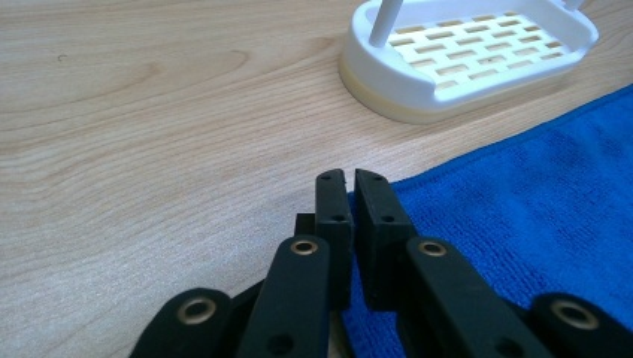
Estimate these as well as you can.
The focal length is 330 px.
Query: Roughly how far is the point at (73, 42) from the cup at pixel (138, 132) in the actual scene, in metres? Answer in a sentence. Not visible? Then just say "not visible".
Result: not visible
Query: Find the cloth and give the pixel. Not visible? Then just say "not visible".
Result: (523, 208)
